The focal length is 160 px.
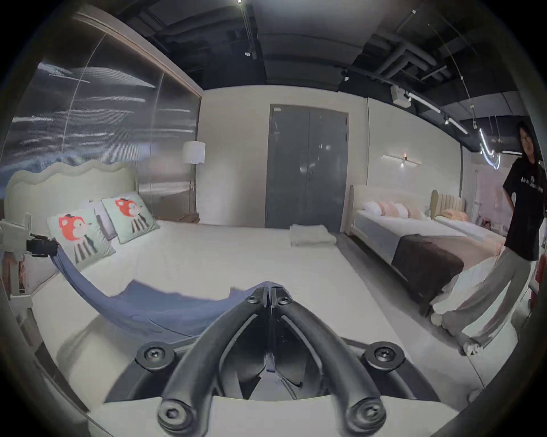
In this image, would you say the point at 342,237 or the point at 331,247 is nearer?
the point at 331,247

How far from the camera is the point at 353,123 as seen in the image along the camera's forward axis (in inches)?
96.34

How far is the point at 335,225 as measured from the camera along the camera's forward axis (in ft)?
9.668

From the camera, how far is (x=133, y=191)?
4.221ft

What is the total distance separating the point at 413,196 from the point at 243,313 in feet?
12.492

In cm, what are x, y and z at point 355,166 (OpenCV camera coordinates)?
(152.1, -98.0, 264.4)

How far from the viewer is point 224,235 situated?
1.160 m

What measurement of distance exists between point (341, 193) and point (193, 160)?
99.79 inches

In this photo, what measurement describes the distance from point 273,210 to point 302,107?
6.500 ft

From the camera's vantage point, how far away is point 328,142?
8.451 feet

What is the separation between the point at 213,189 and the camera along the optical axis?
285.4 centimetres

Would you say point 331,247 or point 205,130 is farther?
point 205,130

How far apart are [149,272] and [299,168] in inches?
103.42

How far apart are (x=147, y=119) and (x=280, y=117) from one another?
6.982 ft

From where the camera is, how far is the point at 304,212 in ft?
9.558

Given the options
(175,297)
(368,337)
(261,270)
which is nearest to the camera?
(368,337)

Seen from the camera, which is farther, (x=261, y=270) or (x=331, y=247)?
(x=331, y=247)

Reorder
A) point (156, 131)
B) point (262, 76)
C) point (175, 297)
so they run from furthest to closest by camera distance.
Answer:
1. point (262, 76)
2. point (156, 131)
3. point (175, 297)

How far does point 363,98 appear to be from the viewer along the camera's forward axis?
2.281m

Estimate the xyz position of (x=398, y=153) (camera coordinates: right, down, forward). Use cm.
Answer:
(252.8, -133.7, 247.3)

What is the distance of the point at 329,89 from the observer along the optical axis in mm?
2257

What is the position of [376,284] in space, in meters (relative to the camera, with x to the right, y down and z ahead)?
(1.036, 0.661, 1.328)

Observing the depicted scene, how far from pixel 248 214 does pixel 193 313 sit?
2583mm
